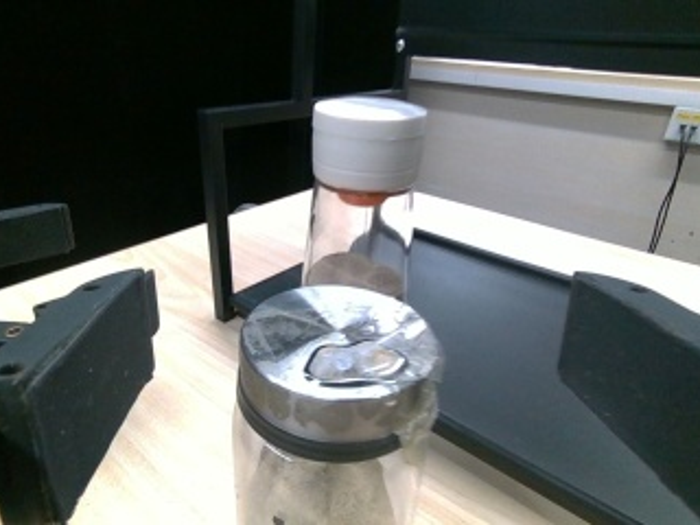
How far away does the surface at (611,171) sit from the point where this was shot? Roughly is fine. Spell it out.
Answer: one hundred fifty-one centimetres
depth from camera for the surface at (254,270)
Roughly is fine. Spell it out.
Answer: forty-five centimetres
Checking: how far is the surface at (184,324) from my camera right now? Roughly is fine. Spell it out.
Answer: thirty-seven centimetres
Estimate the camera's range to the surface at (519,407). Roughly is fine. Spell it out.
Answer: twenty-eight centimetres
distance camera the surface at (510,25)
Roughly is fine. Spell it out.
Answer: thirty-three centimetres
